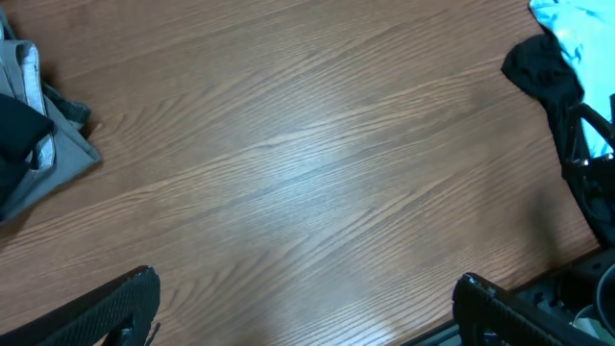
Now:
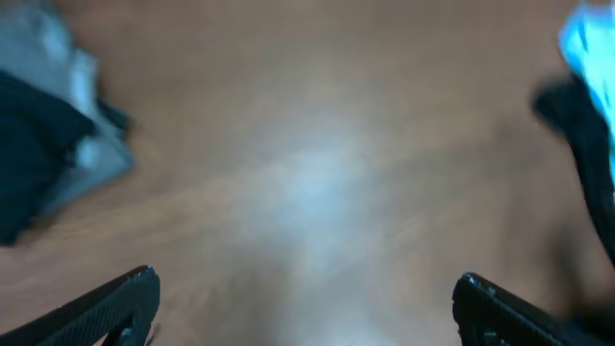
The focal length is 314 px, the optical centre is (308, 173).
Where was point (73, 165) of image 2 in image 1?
[35, 166]
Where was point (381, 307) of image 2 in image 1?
[367, 282]
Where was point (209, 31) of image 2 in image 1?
[168, 12]
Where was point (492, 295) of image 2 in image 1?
on the gripper
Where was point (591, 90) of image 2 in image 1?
[562, 51]
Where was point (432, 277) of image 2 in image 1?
[416, 248]
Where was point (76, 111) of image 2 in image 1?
[27, 106]
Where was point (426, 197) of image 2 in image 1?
[405, 170]
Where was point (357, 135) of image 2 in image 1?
[332, 112]
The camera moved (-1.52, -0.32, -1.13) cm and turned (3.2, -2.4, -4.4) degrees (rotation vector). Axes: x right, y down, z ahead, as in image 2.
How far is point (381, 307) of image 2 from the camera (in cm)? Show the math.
Same point in image 1: (367, 282)
Lens distortion: small
Corrected for the turn = (367, 282) rotated by (-3.2, 2.4, 4.4) degrees = (373, 308)
Parallax in x = 373 - 381 = -8 px, too small to triangulate
Estimated depth ≈ 47.7 cm
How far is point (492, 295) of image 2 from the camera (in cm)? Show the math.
Same point in image 1: it moves with the camera, so can't triangulate
Estimated depth ≈ 7.7 cm
